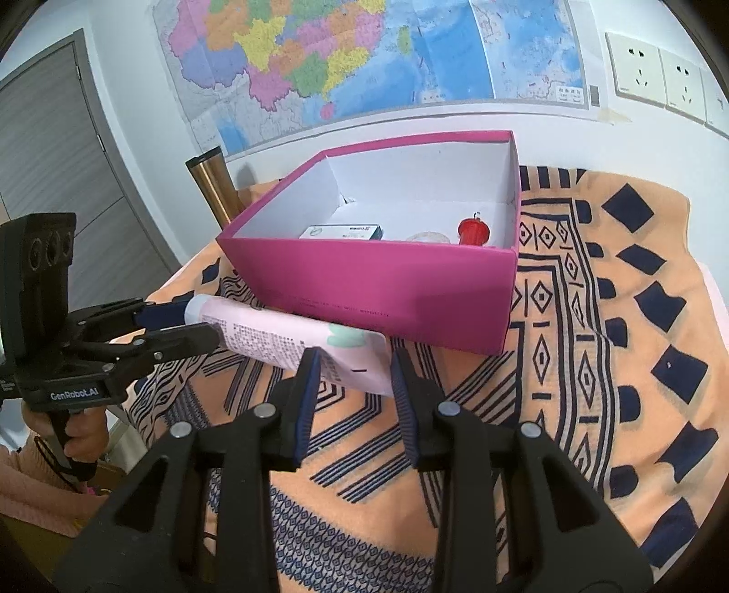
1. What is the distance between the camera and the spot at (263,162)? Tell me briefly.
Looks like 58.1 centimetres.
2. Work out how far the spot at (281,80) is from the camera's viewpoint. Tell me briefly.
40.6 centimetres from the camera.
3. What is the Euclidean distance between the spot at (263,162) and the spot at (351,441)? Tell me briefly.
Just about 60.2 centimetres.
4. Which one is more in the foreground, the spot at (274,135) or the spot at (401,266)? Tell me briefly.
The spot at (401,266) is the nearer one.
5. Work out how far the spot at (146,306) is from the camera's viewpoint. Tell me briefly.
Roughly 16.8 centimetres from the viewpoint.
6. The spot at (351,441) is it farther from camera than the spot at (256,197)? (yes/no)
No.
